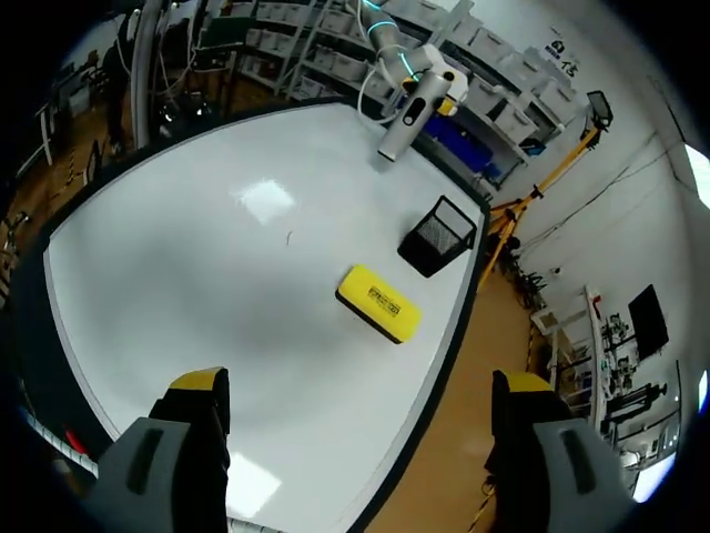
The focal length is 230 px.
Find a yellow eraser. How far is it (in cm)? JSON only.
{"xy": [363, 291], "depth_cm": 28.2}
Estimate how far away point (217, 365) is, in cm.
19.1
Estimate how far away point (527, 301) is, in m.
2.075
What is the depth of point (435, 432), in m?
1.023
